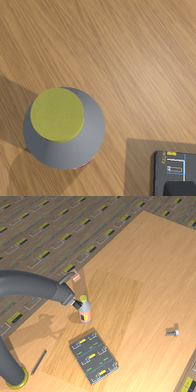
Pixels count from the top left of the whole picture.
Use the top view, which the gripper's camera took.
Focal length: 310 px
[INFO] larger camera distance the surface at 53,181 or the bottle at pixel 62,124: The surface at 53,181.
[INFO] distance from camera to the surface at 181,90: 0.360 metres.
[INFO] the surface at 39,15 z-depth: 0.375 metres.
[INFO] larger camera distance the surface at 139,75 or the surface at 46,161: The surface at 139,75.
